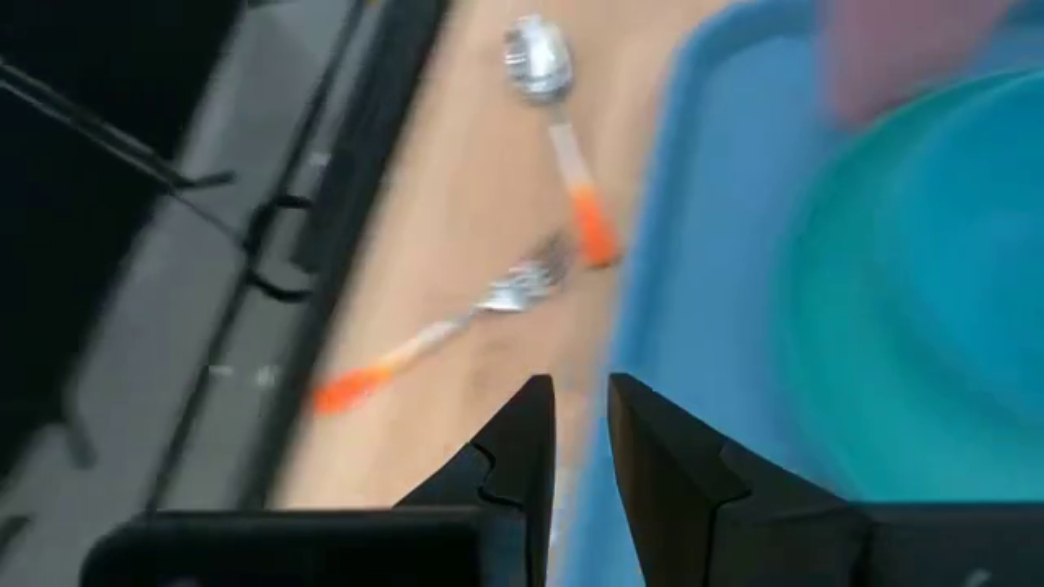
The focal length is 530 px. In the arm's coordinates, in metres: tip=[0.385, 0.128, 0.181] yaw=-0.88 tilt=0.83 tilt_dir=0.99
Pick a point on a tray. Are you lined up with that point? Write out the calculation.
Tray: pixel (747, 137)
Spot straight below the gripper: (657, 481)
Gap right in the picture ≈ 0.074 m
Gap up in the picture ≈ 0.195 m
Picture right, in the arm's axes = (cos(yaw), sin(yaw)) = (cos(-0.88), sin(-0.88)) = (0.637, -0.771)
Picture up, in the arm's axes = (-sin(yaw), cos(yaw)) = (0.771, 0.637)
Move = gap right × picture right + gap up × picture up = 0.074 × (0.637, -0.771) + 0.195 × (0.771, 0.637) = (0.197, 0.067) m
New position = tip + move = (0.385, 0.128) + (0.197, 0.067) = (0.582, 0.195) m
Distance to move = √(0.197² + 0.067²) = 0.208 m
Lined up (within 0.02 m)? 0.208 ≥ 0.02, so no
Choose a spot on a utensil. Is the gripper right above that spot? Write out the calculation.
Utensil: pixel (539, 62)
Spot straight below the gripper: (657, 481)
Gap right in the picture ≈ -0.051 m
Gap up in the picture ≈ 0.282 m
Picture right, in the arm's axes = (cos(yaw), sin(yaw)) = (cos(-0.88), sin(-0.88)) = (0.637, -0.771)
Picture up, in the arm's axes = (-sin(yaw), cos(yaw)) = (0.771, 0.637)
Move = gap right × picture right + gap up × picture up = -0.051 × (0.637, -0.771) + 0.282 × (0.771, 0.637) = (0.185, 0.219) m
New position = tip + move = (0.385, 0.128) + (0.185, 0.219) = (0.570, 0.347) m
Distance to move = √(0.185² + 0.219²) = 0.287 m
Lined up (within 0.02 m)? 0.287 ≥ 0.02, so no
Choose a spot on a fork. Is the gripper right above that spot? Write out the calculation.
Fork: pixel (516, 292)
Spot straight below the gripper: (657, 481)
Gap right in the picture ≈ -0.076 m
Gap up in the picture ≈ 0.116 m
Picture right, in the arm's axes = (cos(yaw), sin(yaw)) = (cos(-0.88), sin(-0.88)) = (0.637, -0.771)
Picture up, in the arm's axes = (-sin(yaw), cos(yaw)) = (0.771, 0.637)
Move = gap right × picture right + gap up × picture up = -0.076 × (0.637, -0.771) + 0.116 × (0.771, 0.637) = (0.041, 0.132) m
New position = tip + move = (0.385, 0.128) + (0.041, 0.132) = (0.426, 0.260) m
Distance to move = √(0.041² + 0.132²) = 0.138 m
Lined up (within 0.02 m)? 0.138 ≥ 0.02, so no
